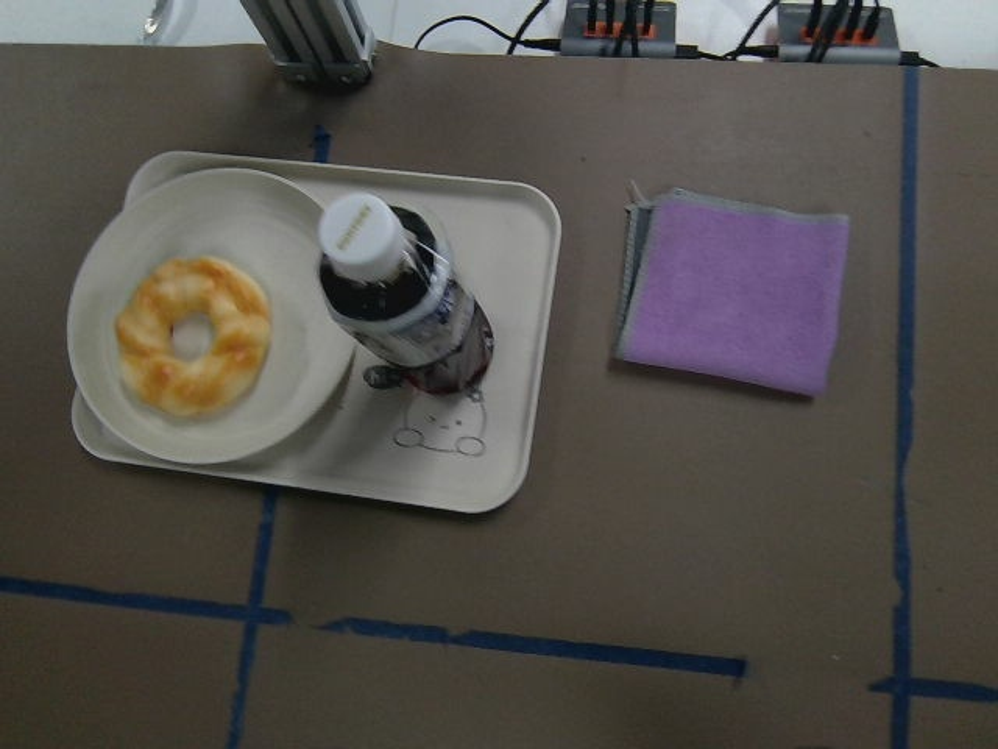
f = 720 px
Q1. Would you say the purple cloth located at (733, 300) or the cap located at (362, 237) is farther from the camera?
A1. Between the purple cloth located at (733, 300) and the cap located at (362, 237), the one lying at greater depth is the purple cloth.

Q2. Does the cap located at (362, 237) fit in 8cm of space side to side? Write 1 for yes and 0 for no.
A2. 1

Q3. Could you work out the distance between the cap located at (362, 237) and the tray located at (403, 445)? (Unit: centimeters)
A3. In the real scene, the cap located at (362, 237) and the tray located at (403, 445) are separated by 19.1cm, point to point.

